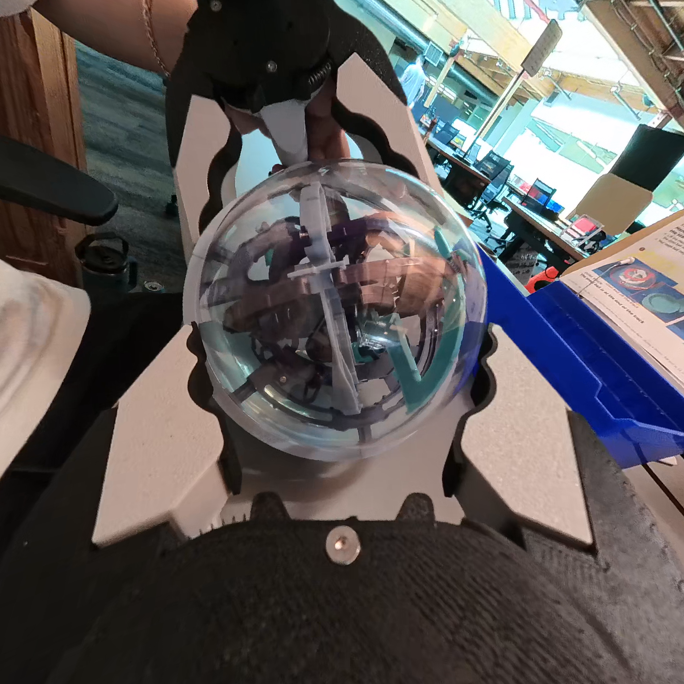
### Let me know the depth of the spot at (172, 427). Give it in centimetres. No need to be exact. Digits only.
8

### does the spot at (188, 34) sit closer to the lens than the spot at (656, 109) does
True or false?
True.

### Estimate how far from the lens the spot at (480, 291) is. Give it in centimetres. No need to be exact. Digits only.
13

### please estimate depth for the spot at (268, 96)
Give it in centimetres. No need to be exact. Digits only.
17

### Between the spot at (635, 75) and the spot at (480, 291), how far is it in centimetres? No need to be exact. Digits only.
735

